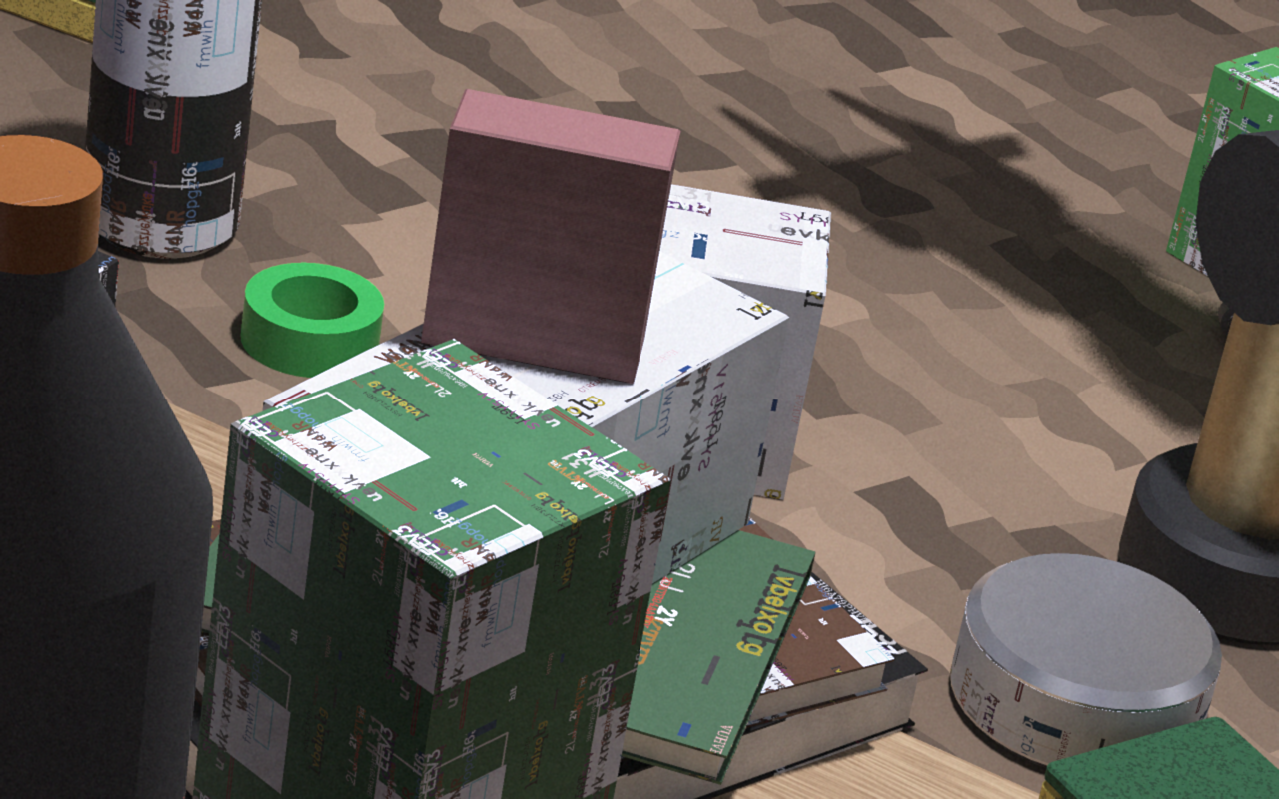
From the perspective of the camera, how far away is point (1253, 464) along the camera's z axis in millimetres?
1156

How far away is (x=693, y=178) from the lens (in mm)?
1411

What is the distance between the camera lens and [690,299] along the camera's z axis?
41.74 inches

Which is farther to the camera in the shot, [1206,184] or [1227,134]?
[1227,134]

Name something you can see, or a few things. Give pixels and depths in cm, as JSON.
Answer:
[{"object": "box", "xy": [549, 235], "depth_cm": 98.8}]

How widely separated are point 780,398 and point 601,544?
15.31 inches

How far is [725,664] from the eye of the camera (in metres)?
1.034

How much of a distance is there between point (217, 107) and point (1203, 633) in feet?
1.359

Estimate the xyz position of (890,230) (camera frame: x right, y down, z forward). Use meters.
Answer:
(0.104, -0.070, 1.398)

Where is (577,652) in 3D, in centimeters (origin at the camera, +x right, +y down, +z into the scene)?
(-1.5, 6.1, 81.8)

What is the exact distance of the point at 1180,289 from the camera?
1.391 meters

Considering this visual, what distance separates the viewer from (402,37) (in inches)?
58.41

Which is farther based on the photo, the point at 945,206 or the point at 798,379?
the point at 945,206

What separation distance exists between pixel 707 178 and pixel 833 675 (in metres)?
0.399

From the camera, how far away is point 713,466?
1064 millimetres

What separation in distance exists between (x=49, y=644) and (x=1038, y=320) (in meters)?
0.712

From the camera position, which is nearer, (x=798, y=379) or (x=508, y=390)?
(x=508, y=390)

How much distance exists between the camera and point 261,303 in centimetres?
123.5
